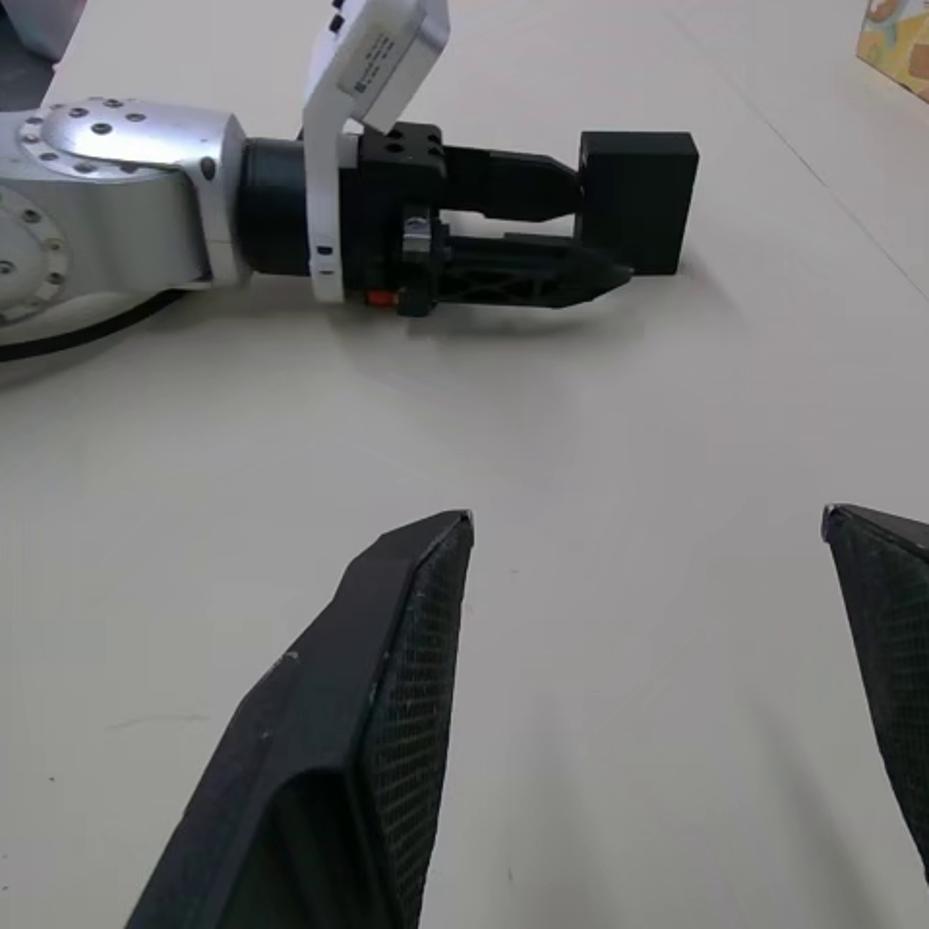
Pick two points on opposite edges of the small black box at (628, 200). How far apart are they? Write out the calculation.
True size ≈ 4.3 cm
Endpoints: (583, 197), (689, 205)
Size in pixels = √((689 - 583)² + (205 - 197)²) = 106 px
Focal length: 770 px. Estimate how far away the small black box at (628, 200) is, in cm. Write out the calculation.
Distance from the camera = focal length · true size / size in pixels = 770 · 4.3 / 106 = 31.2 cm
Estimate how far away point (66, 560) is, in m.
0.21
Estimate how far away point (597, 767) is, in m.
0.19
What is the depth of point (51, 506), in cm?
22.4
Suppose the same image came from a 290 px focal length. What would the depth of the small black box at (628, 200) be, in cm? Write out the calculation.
Distance from the camera = focal length · true size / size in pixels = 290 · 4.3 / 106 = 11.8 cm
